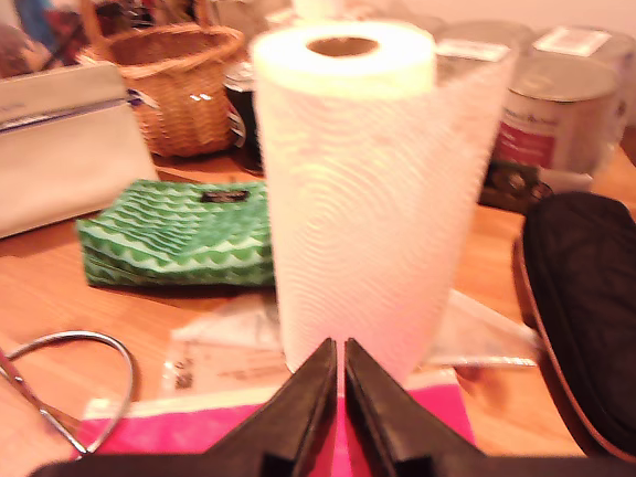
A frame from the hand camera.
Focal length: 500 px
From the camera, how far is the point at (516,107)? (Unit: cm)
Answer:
43.5
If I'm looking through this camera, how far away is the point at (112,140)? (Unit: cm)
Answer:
54.6
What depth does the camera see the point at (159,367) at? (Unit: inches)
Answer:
14.9
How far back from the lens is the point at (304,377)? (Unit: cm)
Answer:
10.6
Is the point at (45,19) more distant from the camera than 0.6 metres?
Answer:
Yep.
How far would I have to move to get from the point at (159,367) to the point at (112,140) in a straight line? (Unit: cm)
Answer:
28.0
